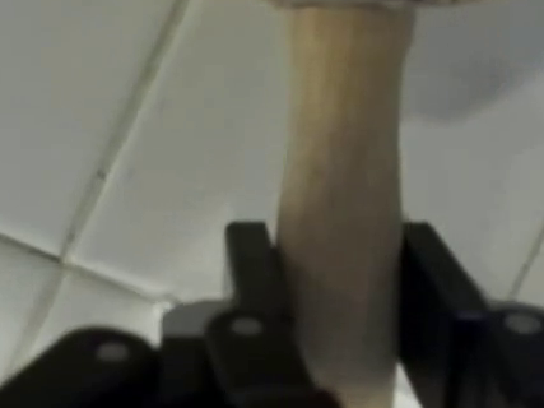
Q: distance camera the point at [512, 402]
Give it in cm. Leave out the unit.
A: 11.8
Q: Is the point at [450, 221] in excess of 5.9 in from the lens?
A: yep
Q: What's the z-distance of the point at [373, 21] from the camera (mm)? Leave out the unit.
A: 151
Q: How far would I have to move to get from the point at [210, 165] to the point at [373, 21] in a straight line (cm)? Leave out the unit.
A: 7.2
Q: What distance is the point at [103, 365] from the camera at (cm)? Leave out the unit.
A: 11.6
